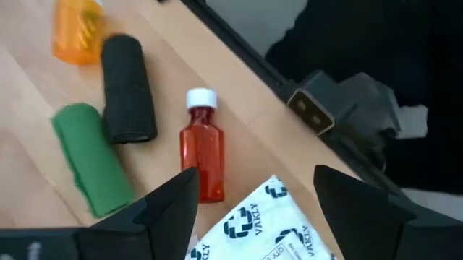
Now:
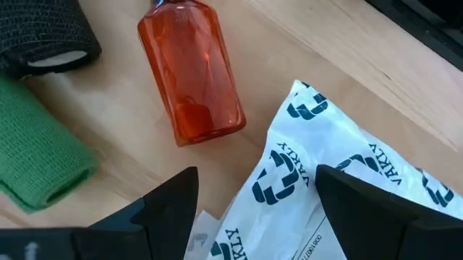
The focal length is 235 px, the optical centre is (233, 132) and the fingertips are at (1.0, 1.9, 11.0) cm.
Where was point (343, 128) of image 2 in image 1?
[290, 211]
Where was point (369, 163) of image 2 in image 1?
[299, 237]
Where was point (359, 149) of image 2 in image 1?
[296, 226]
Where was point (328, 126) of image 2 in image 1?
[283, 206]
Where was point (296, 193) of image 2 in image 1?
[248, 237]
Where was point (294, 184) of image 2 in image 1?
[248, 231]
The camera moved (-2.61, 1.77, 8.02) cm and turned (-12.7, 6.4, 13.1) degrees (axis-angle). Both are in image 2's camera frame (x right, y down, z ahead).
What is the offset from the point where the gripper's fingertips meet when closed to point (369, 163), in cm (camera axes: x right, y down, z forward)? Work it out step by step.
Same point in image 1: (299, 237)
Lens distortion: small
With the camera's turn undone = (299, 237) rotated by (12.7, -6.4, -13.1) degrees = (283, 165)
Disparity in x = 283 - 369 = -86 px
Pixels from centre = 283 - 233 = 50 px
Depth = (focal length * move right - pixels from centre * move ahead) / disparity = (235 * (-2.61) - 50 * 8.02) / (-86) = (-613.35 - 401) / (-86) = -1014.35 / (-86) = 11.8 cm
Right of the camera = (x - centre x) * depth / focal length = (369 - 233) * 11.8 / 235 = 6.8 cm
Down from the camera = (y - centre y) * depth / focal length = (163 - 132) * 11.8 / 235 = 1.6 cm
Offset = (right, down, depth) - fingertips = (6.8, 1.6, 11.8) - (1.0, 1.9, 11.0) = (5.8, -0.3, 0.8) cm
Between the fingers? no
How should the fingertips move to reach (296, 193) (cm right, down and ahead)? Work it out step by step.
Same point in image 1: (248, 237)
Lens distortion: small
With the camera's turn undone = (248, 237) rotated by (12.7, -6.4, -13.1) degrees = (238, 177)
Disparity in x = 238 - 296 = -58 px
Pixels from centre = 238 - 233 = 5 px
Depth = (focal length * move right - pixels from centre * move ahead) / disparity = (235 * (-2.61) - 5 * 8.02) / (-58) = (-613.35 - 40.1) / (-58) = -653.45 / (-58) = 11.3 cm
Right of the camera = (x - centre x) * depth / focal length = (296 - 233) * 11.3 / 235 = 3.0 cm
Down from the camera = (y - centre y) * depth / focal length = (193 - 132) * 11.3 / 235 = 2.9 cm
Offset = (right, down, depth) - fingertips = (3.0, 2.9, 11.3) - (1.0, 1.9, 11.0) = (2.0, 1.0, 0.3) cm
Between the fingers? maybe
